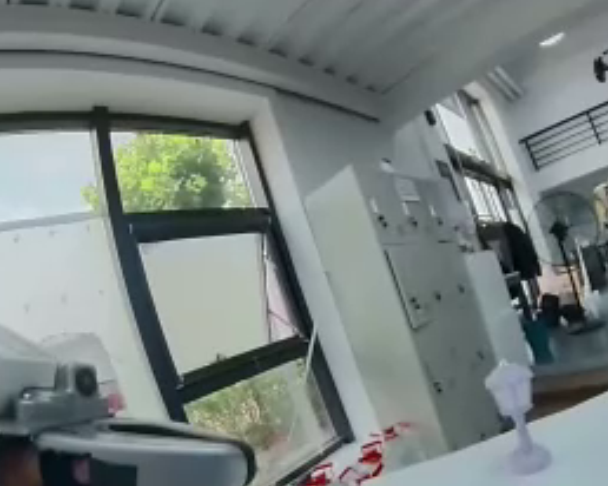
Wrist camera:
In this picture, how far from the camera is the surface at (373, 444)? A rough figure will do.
around 1.46 m

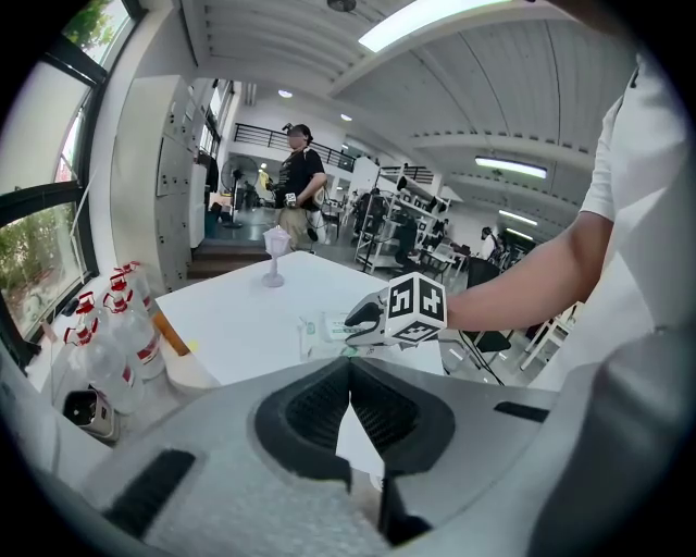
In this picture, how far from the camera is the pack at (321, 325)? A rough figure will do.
around 0.35 m

